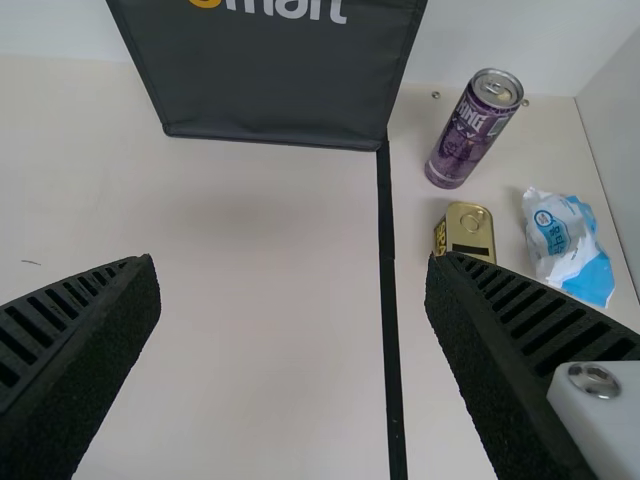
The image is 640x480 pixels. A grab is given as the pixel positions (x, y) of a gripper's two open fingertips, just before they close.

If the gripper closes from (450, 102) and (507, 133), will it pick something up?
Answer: Yes

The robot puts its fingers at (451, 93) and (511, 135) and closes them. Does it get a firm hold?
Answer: Yes

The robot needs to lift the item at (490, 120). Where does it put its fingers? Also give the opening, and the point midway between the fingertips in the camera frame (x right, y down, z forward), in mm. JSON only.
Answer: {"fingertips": [[451, 93], [517, 126]], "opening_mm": 79, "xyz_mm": [177, -141, 423]}

